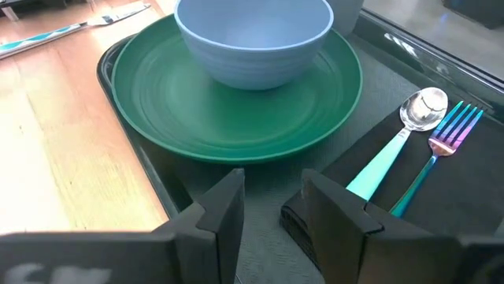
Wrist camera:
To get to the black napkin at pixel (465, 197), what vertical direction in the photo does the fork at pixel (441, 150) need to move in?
down

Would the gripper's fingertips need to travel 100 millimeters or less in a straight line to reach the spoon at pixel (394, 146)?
no

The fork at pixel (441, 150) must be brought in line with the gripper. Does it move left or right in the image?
left

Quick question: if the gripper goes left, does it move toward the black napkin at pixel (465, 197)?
no

